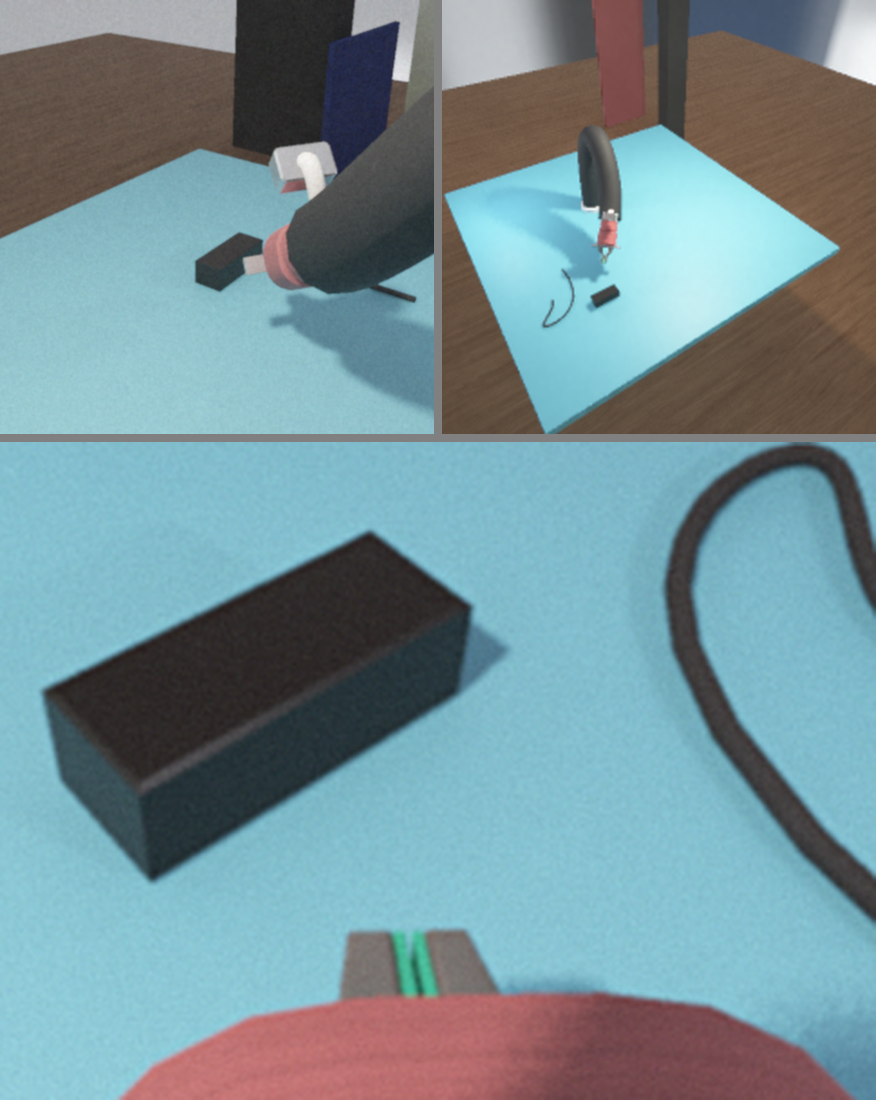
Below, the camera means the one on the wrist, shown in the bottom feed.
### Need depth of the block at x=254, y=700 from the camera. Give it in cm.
20.0 cm.

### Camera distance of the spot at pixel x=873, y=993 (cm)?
21.0 cm.

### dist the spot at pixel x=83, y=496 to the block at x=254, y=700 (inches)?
4.6 in.

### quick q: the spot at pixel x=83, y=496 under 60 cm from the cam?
Yes.

